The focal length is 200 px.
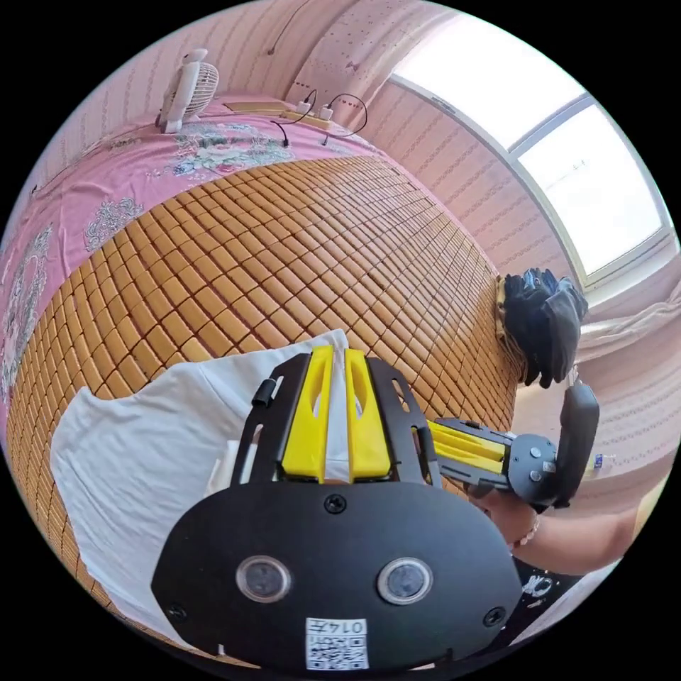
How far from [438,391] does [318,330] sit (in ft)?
0.654

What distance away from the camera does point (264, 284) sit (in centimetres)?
21.6

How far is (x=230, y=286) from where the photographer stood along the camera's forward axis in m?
0.198

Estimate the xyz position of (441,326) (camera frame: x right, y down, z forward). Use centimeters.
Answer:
(17.3, -3.4, 32.8)

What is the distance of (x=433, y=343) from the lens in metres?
0.305

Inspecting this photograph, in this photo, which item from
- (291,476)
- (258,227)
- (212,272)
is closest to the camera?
(291,476)

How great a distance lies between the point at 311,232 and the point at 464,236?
59.3 centimetres

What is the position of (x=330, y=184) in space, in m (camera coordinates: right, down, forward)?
(-0.027, -0.334, 0.334)

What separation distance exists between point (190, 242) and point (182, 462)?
0.247m

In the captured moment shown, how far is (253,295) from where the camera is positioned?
20.6 centimetres

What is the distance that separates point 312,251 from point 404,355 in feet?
0.640

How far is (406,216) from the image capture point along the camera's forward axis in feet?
1.348

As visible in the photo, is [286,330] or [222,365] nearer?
[222,365]

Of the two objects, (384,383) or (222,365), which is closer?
(384,383)

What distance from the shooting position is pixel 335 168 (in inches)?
14.46

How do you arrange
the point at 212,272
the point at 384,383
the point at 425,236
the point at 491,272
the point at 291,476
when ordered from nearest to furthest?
the point at 291,476 < the point at 384,383 < the point at 212,272 < the point at 425,236 < the point at 491,272

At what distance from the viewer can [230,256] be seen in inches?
8.10

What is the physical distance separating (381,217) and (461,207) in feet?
3.144

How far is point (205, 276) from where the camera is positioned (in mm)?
187

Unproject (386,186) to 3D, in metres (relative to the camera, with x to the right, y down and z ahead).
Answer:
(0.117, -0.432, 0.433)

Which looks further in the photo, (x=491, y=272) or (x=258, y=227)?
(x=491, y=272)

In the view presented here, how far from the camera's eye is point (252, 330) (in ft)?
0.642

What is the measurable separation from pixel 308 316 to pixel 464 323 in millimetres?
324
